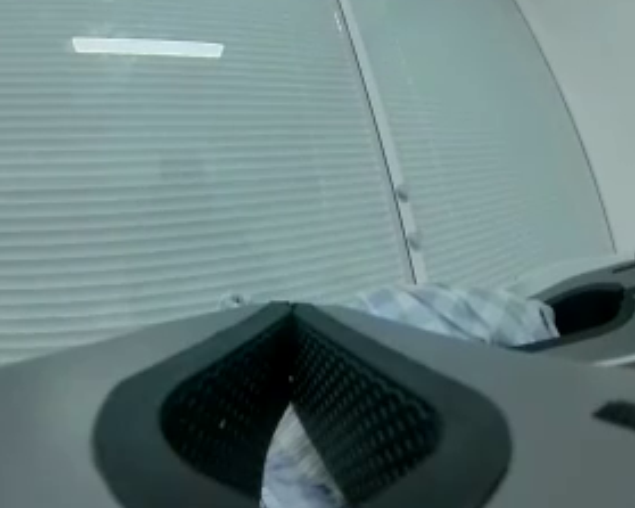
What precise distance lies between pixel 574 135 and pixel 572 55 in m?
0.419

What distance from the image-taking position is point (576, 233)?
1.093 m

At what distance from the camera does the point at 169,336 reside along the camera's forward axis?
0.093m

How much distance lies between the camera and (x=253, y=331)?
10.3 cm

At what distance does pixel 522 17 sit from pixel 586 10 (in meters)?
0.317

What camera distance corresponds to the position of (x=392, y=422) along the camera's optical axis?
81 mm

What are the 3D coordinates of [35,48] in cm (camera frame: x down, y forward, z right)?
(-34.0, 43.1, -52.4)

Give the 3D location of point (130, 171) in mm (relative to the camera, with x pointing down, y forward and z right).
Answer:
(-124, 517, -313)

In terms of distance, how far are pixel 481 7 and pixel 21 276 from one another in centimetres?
167.5

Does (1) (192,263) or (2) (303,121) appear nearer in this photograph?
(1) (192,263)

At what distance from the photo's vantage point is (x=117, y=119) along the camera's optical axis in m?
0.506

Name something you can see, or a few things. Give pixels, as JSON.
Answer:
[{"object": "plaid shirt", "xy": [458, 313]}]

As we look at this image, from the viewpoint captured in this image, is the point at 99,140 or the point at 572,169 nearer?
the point at 99,140

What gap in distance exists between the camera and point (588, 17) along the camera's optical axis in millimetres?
1121

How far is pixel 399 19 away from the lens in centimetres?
85.5

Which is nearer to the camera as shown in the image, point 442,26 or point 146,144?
point 146,144

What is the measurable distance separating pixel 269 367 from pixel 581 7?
1.988 meters

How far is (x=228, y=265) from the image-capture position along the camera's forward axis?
1.927 ft
